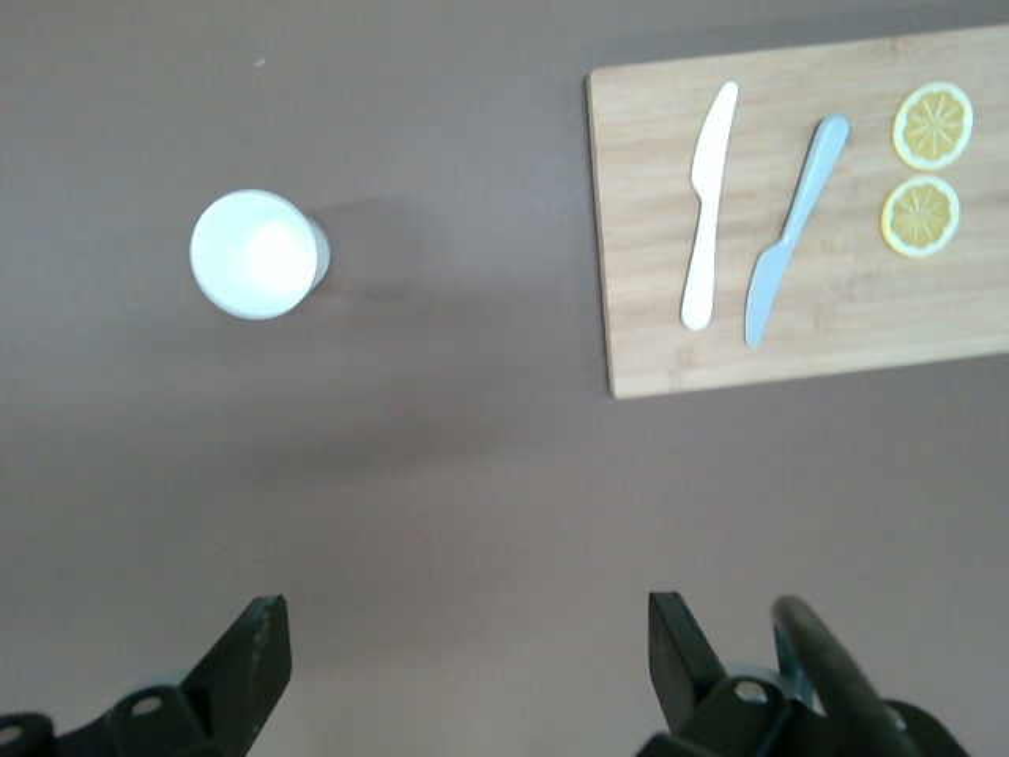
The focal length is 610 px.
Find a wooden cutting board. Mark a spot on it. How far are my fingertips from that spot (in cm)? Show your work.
Where the fingertips would meet: pixel (468, 603), depth ≈ 16.4 cm
Wooden cutting board: pixel (834, 339), depth ≈ 47.4 cm
Ahead = object depth − fingertip depth = 47.4 − 16.4 = 31.0 cm
Right of the fingertips ≈ 26.6 cm
Down from the fingertips ≈ -9.2 cm
Straight-line distance = √(ahead² + right² + down²) = √(31.0² + 26.6² + (-9.2)²) = 41.9 cm
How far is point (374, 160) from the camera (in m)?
0.44
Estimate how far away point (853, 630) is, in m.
0.54
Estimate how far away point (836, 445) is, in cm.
50.3
